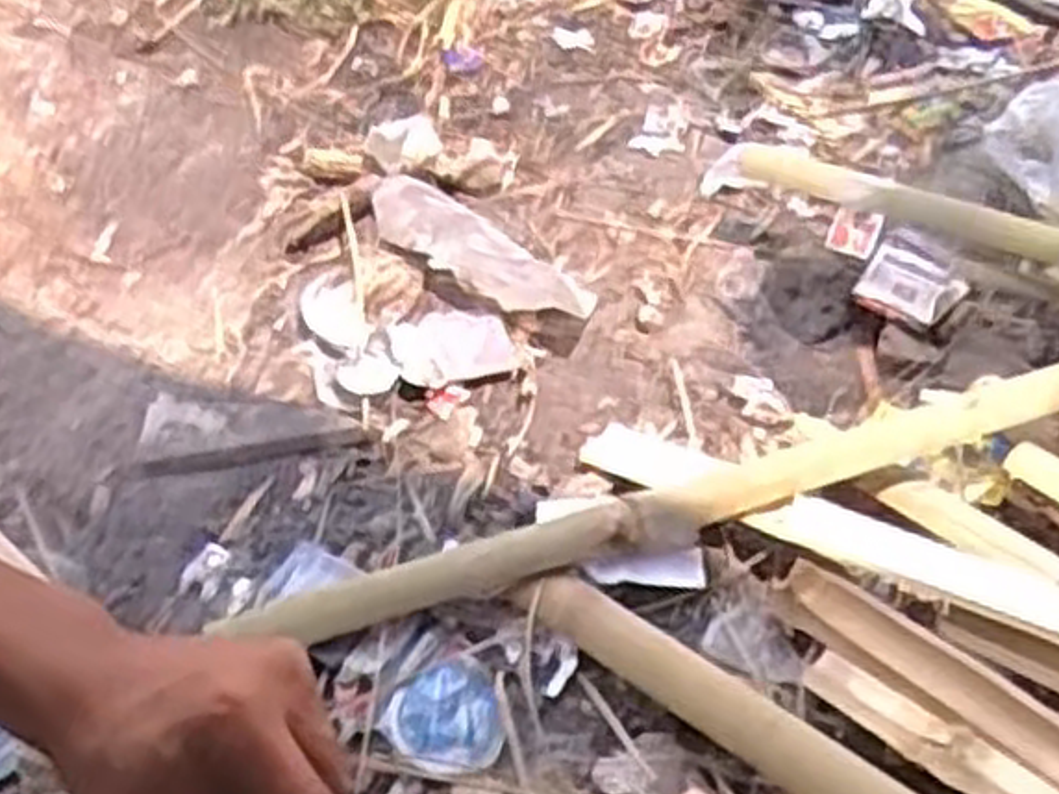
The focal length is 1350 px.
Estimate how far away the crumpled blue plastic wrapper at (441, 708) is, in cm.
79.1
